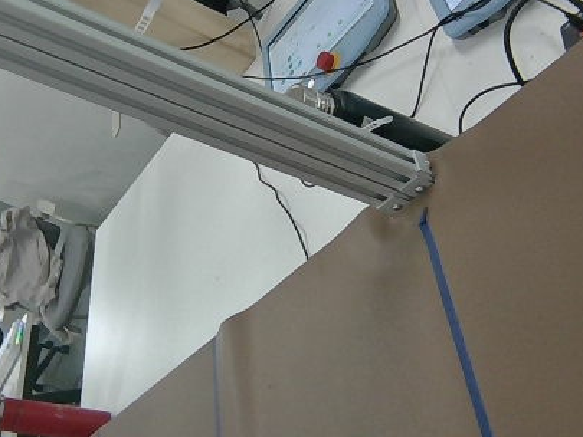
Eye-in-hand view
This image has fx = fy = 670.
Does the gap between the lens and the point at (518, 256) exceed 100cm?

No

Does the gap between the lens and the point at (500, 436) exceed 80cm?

No

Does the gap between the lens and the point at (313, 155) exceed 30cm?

Yes

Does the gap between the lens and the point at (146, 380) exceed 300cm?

No

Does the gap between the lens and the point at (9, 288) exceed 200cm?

Yes

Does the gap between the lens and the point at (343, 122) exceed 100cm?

No

